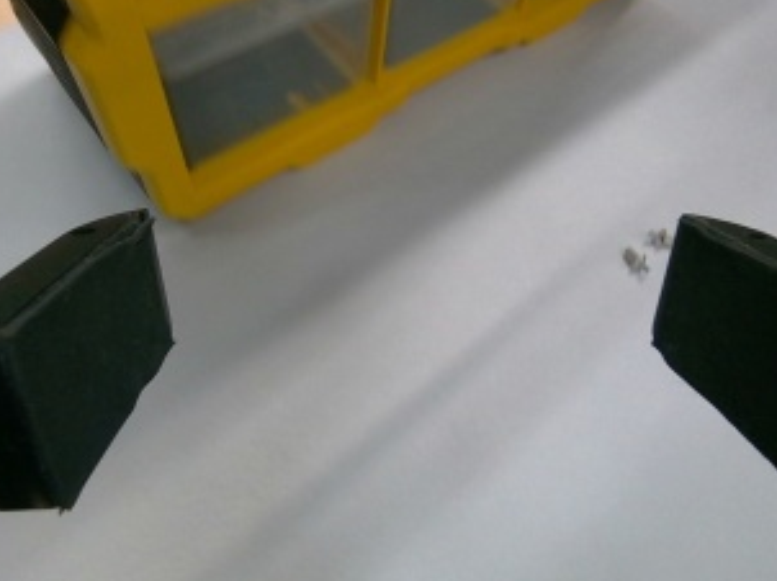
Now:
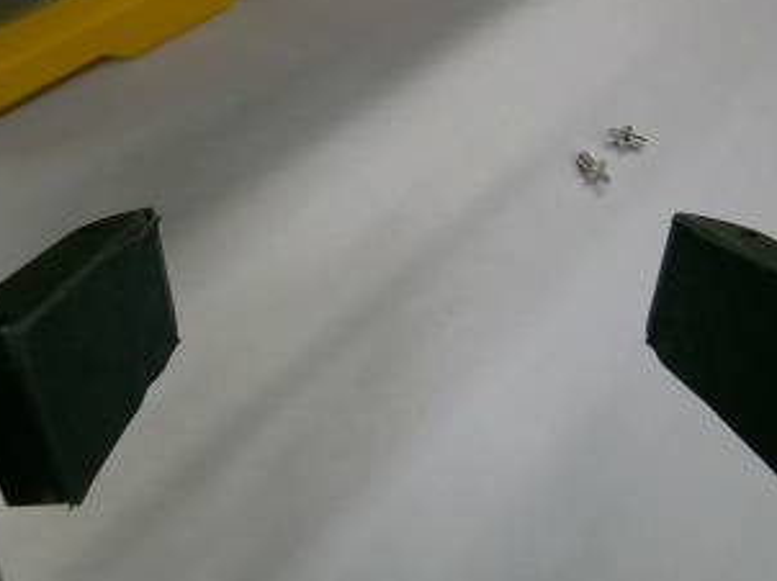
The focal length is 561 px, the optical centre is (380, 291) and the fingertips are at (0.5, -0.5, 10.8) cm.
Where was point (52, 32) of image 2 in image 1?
[268, 150]
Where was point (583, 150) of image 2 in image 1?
[629, 246]
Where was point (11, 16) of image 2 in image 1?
[245, 138]
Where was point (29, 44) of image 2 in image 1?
[254, 159]
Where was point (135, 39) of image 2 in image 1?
[308, 153]
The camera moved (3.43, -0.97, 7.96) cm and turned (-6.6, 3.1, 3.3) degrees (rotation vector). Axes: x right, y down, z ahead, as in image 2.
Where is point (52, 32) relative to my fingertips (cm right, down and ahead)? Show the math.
Same point in image 1: (268, 150)
Lens distortion: small
With the camera's turn undone = (268, 150) rotated by (6.6, -3.1, -3.3) degrees = (221, 85)
Disparity in x = 221 - 52 = 169 px
Pixels from centre = 221 - 380 = -159 px
Depth = (focal length · move right - pixels from centre · move ahead) / disparity = (561 · 3.43 - (-159) · 7.96) / 169 = (1924.23 - (-1265.64)) / 169 = 3189.87 / 169 = 18.9 cm
Right of the camera ≈ -11.2 cm
Down from the camera ≈ -8.8 cm
Offset = (right, down, depth) - fingertips = (-11.2, -8.8, 18.9) - (0.5, -0.5, 10.8) = (-11.7, -8.3, 8.1) cm
Would closing now pinch that exact spot? no
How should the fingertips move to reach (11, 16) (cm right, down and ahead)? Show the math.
Same point in image 1: (245, 138)
Lens distortion: small
With the camera's turn undone = (245, 138) rotated by (6.6, -3.1, -3.3) degrees = (195, 73)
Disparity in x = 195 - 11 = 184 px
Pixels from centre = 195 - 380 = -185 px
Depth = (focal length · move right - pixels from centre · move ahead) / disparity = (561 · 3.43 - (-185) · 7.96) / 184 = (1924.23 - (-1472.6)) / 184 = 3396.83 / 184 = 18.5 cm
Right of the camera ≈ -12.4 cm
Down from the camera ≈ -9.1 cm
Offset = (right, down, depth) - fingertips = (-12.4, -9.1, 18.5) - (0.5, -0.5, 10.8) = (-12.9, -8.6, 7.7) cm
Would closing now pinch that exact spot? no
